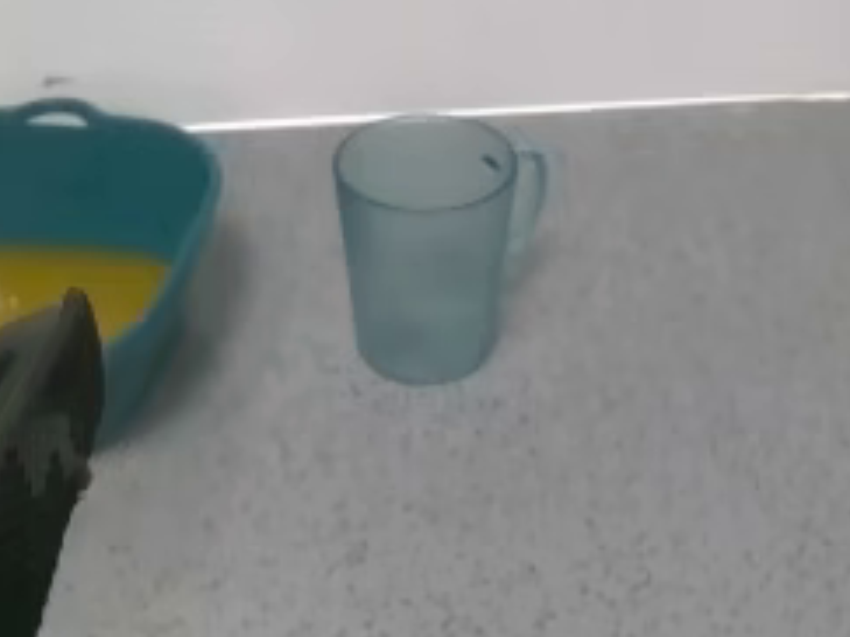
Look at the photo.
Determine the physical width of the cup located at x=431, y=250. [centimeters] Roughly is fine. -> Just about 8 cm.
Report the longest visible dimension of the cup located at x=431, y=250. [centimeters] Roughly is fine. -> Around 13 cm, longest side.
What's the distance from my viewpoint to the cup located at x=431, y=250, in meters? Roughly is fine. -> Close to 0.51 m.
